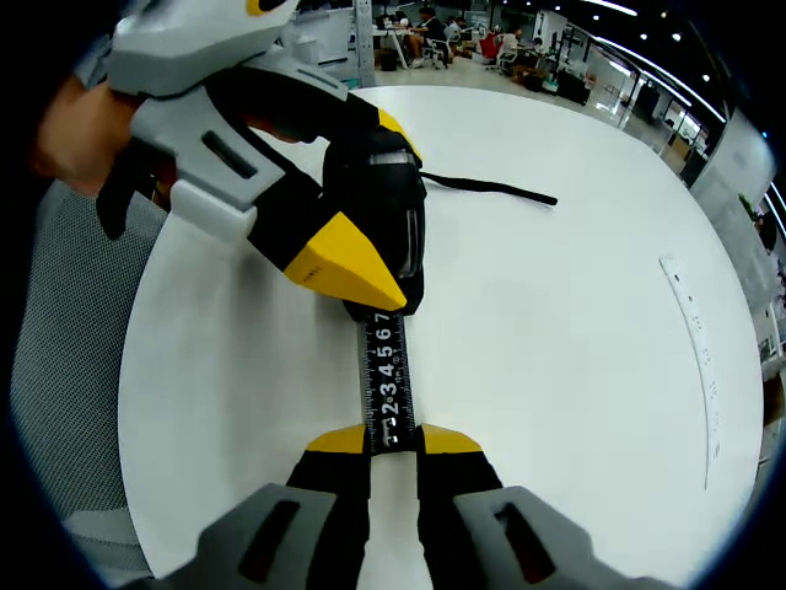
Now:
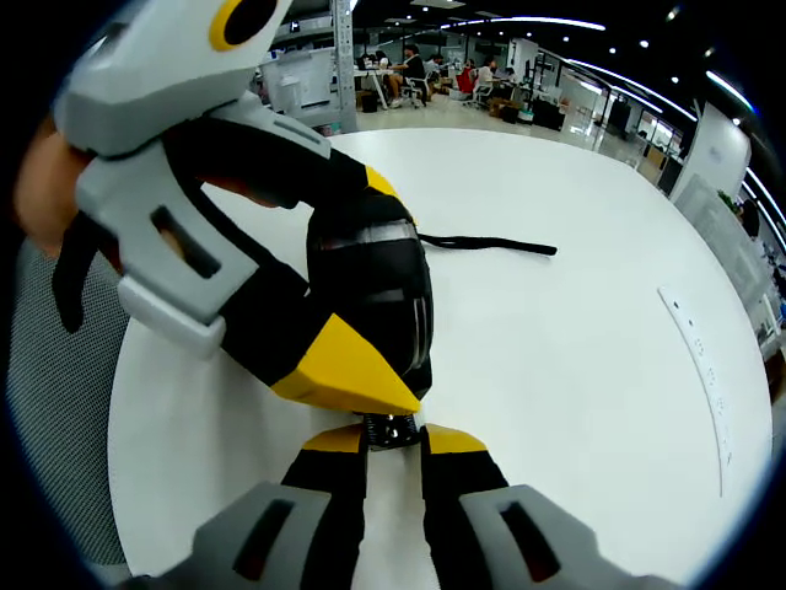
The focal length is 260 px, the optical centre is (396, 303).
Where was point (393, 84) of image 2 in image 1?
[414, 44]
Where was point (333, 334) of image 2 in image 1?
[338, 225]
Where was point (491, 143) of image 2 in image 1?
[507, 104]
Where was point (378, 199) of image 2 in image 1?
[386, 134]
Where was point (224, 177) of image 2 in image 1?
[254, 115]
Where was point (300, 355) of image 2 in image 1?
[310, 236]
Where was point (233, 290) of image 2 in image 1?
[265, 188]
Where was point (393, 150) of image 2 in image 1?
[409, 104]
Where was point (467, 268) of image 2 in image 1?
[469, 207]
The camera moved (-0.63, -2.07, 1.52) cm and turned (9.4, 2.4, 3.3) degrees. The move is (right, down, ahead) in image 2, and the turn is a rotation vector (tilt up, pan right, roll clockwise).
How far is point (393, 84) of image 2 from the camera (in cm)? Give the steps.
Same point in image 1: (414, 44)
Lens distortion: too large to triangulate
Estimated depth: about 287.0 cm
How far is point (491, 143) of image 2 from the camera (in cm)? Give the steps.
Same point in image 1: (507, 104)
Lens distortion: too large to triangulate
Estimated depth: about 38.2 cm
